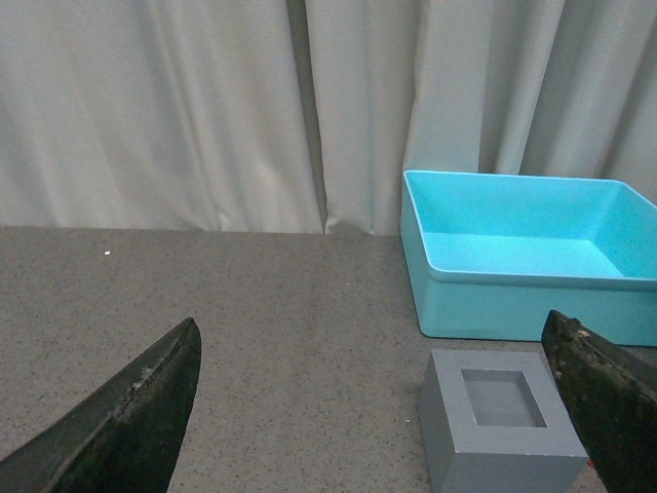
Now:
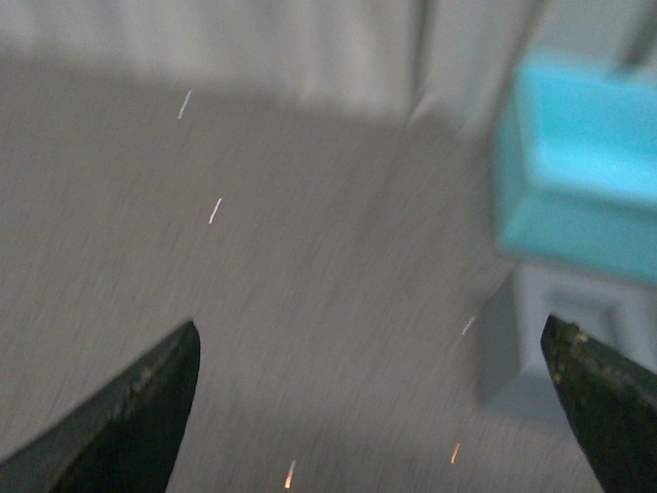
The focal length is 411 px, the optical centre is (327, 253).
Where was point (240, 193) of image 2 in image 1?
[171, 326]
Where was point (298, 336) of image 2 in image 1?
[243, 464]
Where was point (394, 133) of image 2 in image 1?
[312, 246]
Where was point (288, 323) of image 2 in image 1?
[232, 451]
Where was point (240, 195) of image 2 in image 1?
[171, 328]
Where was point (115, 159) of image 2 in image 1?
[36, 313]
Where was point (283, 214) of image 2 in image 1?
[216, 339]
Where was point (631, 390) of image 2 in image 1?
on the gripper
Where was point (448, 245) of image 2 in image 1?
[376, 342]
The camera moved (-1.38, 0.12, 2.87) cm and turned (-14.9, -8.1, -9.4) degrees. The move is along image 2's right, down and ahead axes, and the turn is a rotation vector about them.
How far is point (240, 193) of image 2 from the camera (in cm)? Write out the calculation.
Match in image 1: (171, 326)
Lens distortion: small
Without the rotation = (171, 326) rotated by (14.9, 8.1, 9.4) degrees = (234, 197)
Disparity in x = 234 − 240 = -6 px, too small to triangulate
Depth ≈ 46.6 cm
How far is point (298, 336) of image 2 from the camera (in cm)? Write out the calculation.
Match in image 1: (243, 464)
Lens distortion: small
Without the rotation = (243, 464) rotated by (14.9, 8.1, 9.4) degrees = (285, 330)
Disparity in x = 285 − 298 = -13 px
Pixels from centre = 285 − 327 = -42 px
Depth = (focal length × move right − pixels from centre × move ahead) ÷ disparity = (411 × (-1.38) − (-42) × 2.87) ÷ (-13) = (-567.18 − (-120.54)) ÷ (-13) = -446.64 ÷ (-13) = 34.4 cm
